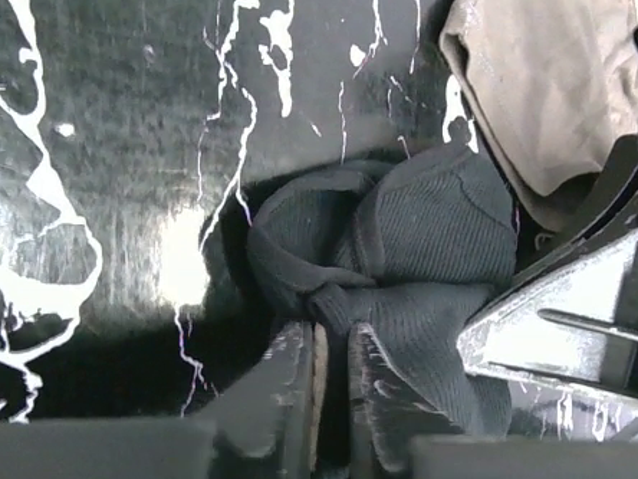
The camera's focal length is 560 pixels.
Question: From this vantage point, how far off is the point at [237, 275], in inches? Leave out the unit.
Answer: 5.7

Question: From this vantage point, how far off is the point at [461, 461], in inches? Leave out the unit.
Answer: 1.6

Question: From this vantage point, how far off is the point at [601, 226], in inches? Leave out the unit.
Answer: 8.1

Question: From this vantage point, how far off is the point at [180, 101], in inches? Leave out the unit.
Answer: 5.2

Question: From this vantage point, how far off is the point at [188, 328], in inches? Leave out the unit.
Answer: 5.3

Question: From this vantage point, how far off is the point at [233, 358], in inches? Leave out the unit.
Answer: 5.7

